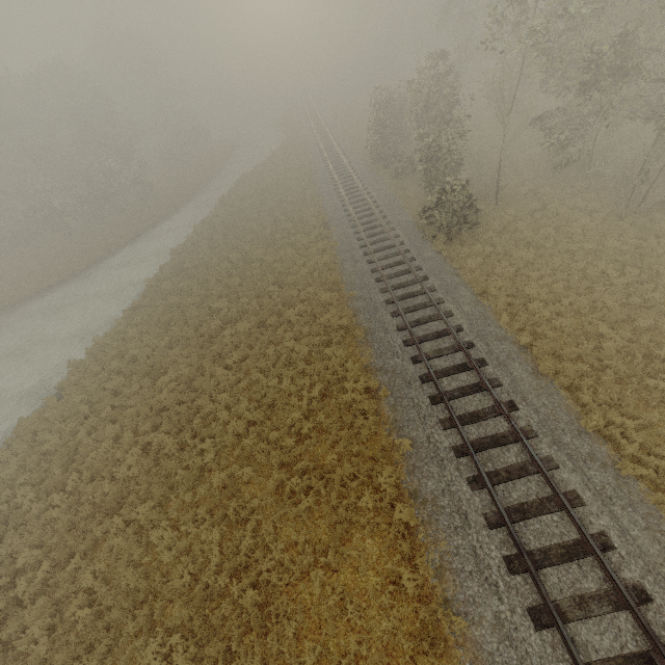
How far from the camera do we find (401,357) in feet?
44.3

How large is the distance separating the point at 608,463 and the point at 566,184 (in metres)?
18.8

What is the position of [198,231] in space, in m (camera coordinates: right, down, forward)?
(-12.29, -9.32, 30.59)

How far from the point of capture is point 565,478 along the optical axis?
902 centimetres

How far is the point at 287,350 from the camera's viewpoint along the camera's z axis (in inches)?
628

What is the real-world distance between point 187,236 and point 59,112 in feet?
68.4

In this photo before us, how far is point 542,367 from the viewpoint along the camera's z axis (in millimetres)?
11633

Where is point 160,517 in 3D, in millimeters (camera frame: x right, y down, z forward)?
(-6008, 6480, 11617)

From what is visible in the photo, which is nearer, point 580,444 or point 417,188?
point 580,444

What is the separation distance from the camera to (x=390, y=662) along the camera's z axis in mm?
7645

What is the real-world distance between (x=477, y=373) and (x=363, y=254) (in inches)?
419

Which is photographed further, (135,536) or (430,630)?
(135,536)

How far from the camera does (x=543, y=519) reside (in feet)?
27.9

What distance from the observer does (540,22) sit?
47.2 ft

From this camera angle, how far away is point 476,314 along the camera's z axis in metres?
14.4

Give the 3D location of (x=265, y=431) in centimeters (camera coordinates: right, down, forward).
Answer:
(-260, 386, 1292)

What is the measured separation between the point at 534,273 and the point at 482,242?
3.65m

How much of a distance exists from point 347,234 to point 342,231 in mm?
870

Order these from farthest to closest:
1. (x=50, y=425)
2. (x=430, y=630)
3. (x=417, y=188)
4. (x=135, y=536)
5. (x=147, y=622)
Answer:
(x=417, y=188) → (x=50, y=425) → (x=135, y=536) → (x=147, y=622) → (x=430, y=630)

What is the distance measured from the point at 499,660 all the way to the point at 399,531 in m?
3.23

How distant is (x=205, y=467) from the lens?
1276 centimetres

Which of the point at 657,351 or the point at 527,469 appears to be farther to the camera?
the point at 657,351

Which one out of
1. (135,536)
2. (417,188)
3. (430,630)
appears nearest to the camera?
(430,630)
